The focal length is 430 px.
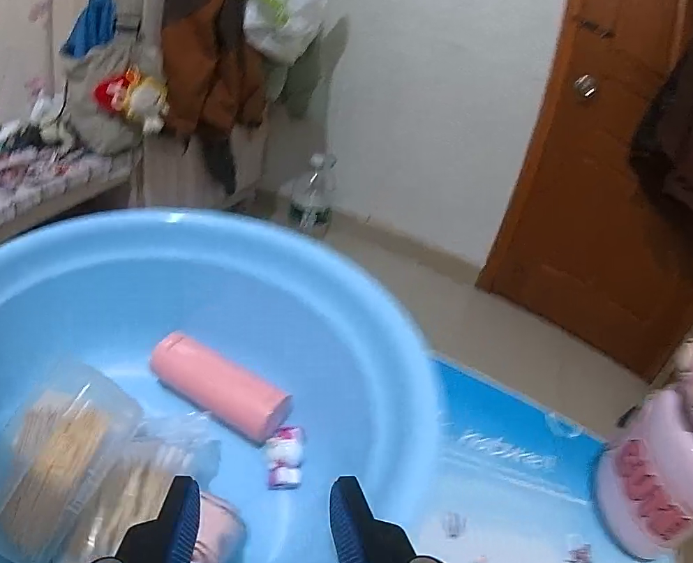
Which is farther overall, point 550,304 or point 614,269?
point 550,304

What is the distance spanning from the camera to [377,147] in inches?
60.55

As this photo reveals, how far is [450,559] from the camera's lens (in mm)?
184

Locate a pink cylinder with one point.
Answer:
[221, 395]

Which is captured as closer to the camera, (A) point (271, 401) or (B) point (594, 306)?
(A) point (271, 401)

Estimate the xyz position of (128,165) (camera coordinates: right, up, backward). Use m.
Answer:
(-0.544, 0.329, -0.987)

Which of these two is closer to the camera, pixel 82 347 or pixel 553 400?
pixel 82 347

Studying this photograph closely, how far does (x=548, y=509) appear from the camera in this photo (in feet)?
0.746

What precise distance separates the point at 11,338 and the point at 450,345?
126.3 cm

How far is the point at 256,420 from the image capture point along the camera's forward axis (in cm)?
19.2

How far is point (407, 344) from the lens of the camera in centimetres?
18.5

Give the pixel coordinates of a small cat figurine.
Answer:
(286, 455)

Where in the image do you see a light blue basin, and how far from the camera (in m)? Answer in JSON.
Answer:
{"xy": [122, 231], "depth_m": 0.230}

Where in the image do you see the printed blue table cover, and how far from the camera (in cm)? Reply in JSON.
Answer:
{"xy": [506, 476], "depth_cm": 24.3}

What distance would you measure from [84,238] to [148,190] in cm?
99.5

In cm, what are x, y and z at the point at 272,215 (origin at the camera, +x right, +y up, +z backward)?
(-30.3, 28.2, -178.4)

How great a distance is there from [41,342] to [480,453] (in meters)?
0.283

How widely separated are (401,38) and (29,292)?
57.98 inches

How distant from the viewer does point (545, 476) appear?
0.826 feet

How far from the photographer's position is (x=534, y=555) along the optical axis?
0.644ft

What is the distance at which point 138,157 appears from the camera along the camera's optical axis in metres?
1.011
